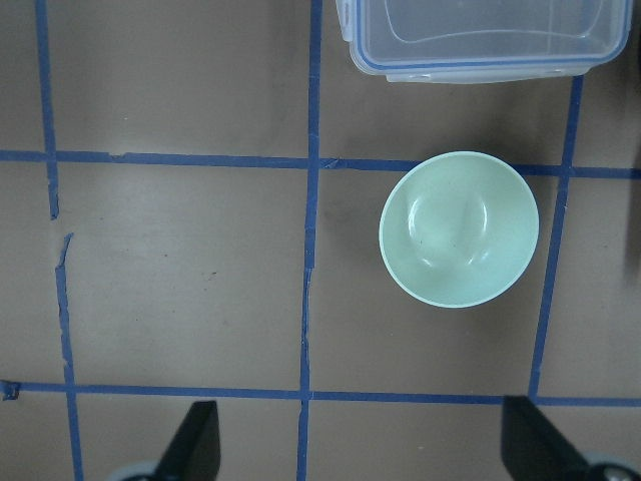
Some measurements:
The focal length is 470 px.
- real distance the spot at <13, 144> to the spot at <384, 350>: 409 mm
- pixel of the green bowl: <459, 228>
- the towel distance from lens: Can't see any towel
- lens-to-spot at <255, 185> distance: 442 mm
